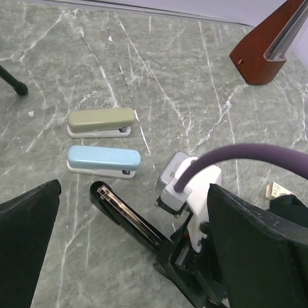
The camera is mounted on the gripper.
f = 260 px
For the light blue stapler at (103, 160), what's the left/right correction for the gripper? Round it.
Left by 5 cm
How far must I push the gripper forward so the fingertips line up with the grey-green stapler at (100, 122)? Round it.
21 cm
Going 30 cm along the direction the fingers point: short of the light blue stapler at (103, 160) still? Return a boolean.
False
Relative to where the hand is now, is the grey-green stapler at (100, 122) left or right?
Left
